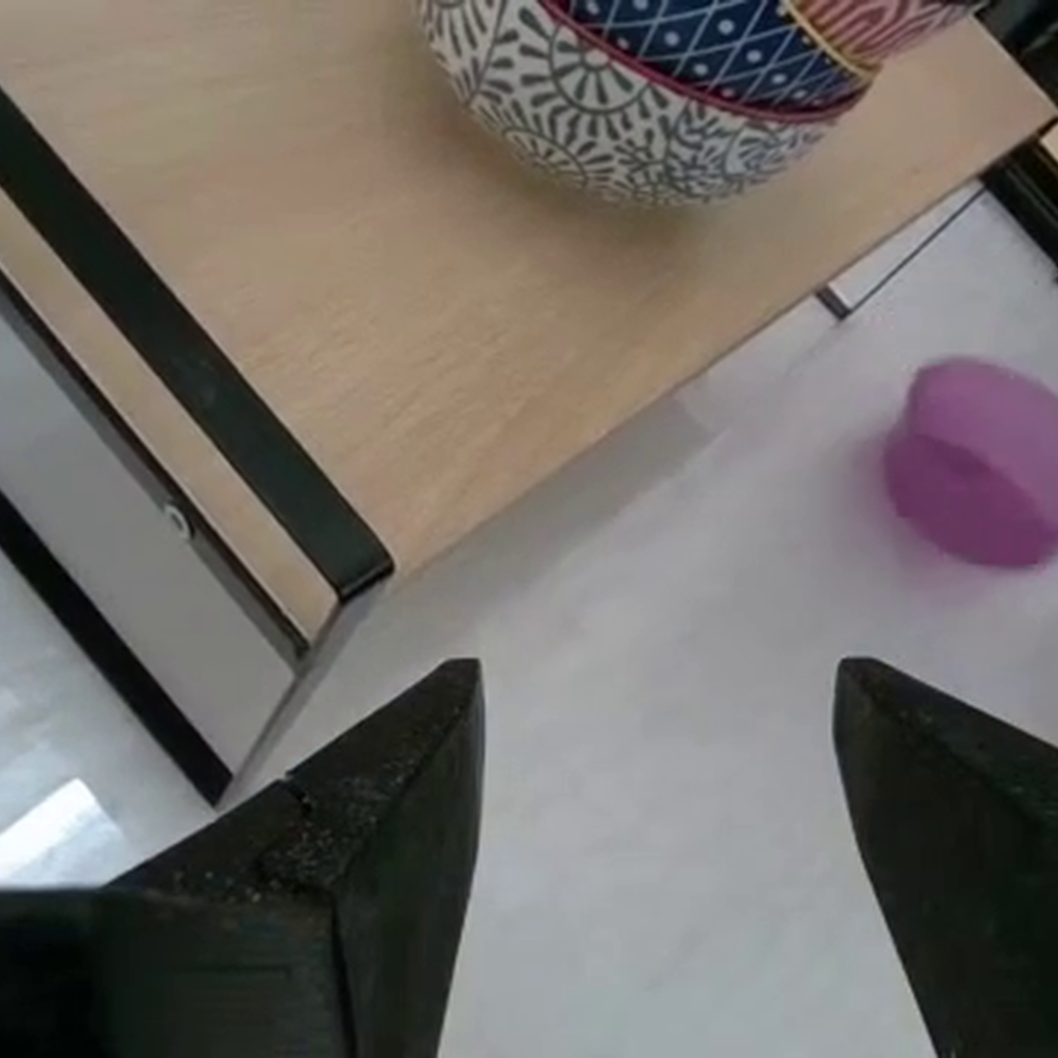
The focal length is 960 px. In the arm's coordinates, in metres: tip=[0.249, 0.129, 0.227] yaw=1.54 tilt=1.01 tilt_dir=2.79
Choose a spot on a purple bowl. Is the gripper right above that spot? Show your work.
Purple bowl: at (1000, 468)
Spot straight below the gripper: (267, 983)
Offset right in the picture ≈ 0.301 m
Offset up in the picture ≈ 0.245 m
Picture right, in the arm's axes = (cos(yaw), sin(yaw)) = (cos(1.54), sin(1.54)) = (0.031, 1.000)
Picture up, in the arm's axes = (-sin(yaw), cos(yaw)) = (-1.000, 0.031)
Move = offset right × picture right + offset up × picture up = 0.301 × (0.031, 1.000) + 0.245 × (-1.000, 0.031) = (-0.236, 0.309) m
Target = tip + move = (0.249, 0.129) + (-0.236, 0.309) = (0.013, 0.438) m
Length of the move = √((-0.236)² + 0.309²) = 0.389 m
Lined up (within 0.02 m)? 0.389 ≥ 0.02, so no
